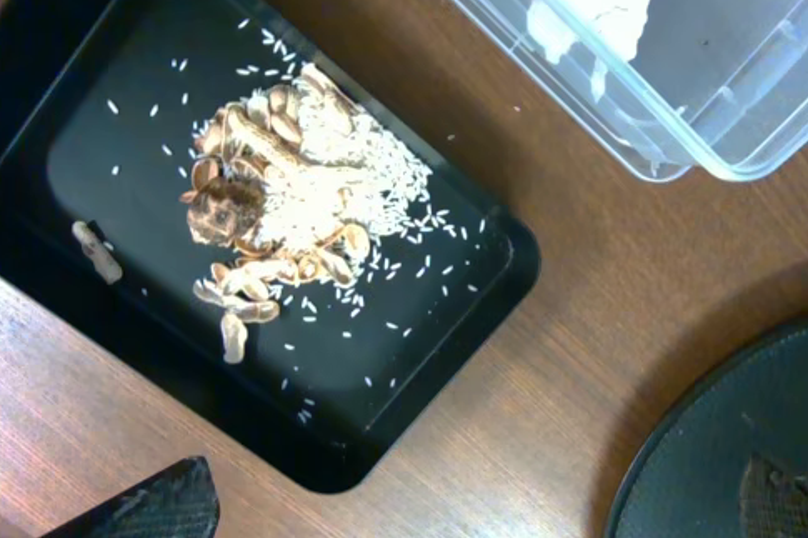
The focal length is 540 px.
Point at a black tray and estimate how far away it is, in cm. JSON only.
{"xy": [42, 139], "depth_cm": 28.8}
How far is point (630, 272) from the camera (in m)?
0.330
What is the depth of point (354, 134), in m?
0.294
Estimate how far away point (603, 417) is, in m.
0.347
